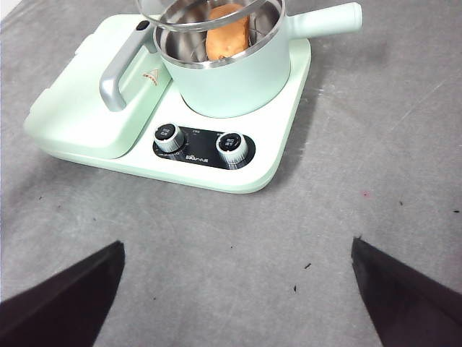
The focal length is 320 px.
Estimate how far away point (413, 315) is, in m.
0.085
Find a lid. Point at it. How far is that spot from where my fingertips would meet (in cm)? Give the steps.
Where the fingertips would meet: pixel (239, 250), depth ≈ 12.3 cm
Lid: pixel (69, 119), depth ≈ 42.5 cm
Forward = object depth − fingertip depth = 42.5 − 12.3 = 30.2 cm
Right of the fingertips ≈ -21.8 cm
Down from the fingertips ≈ -9.8 cm
Straight-line distance = √(forward² + right² + down²) = √(30.2² + (-21.8)² + (-9.8)²) = 38.5 cm
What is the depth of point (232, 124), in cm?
40.0
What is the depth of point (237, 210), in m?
0.399
